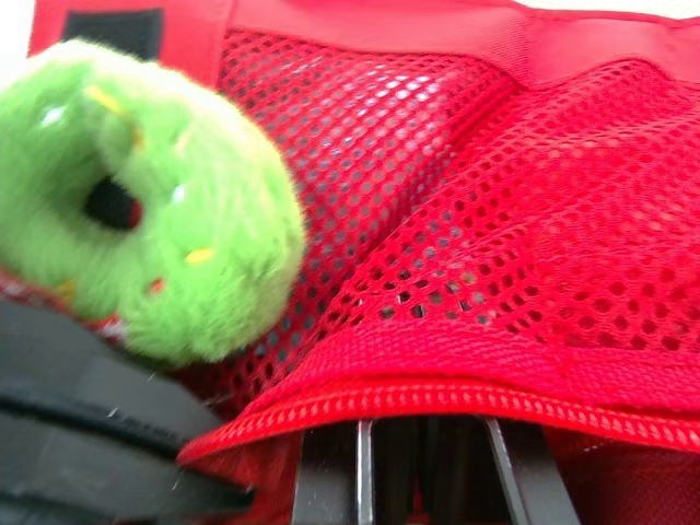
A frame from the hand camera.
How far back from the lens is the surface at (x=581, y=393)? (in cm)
6.2 cm
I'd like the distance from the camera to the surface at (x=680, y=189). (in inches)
3.9 in
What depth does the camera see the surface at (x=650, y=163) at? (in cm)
10.0 cm
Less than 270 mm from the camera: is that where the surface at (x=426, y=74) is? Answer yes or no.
yes
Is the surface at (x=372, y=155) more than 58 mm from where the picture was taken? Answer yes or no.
yes
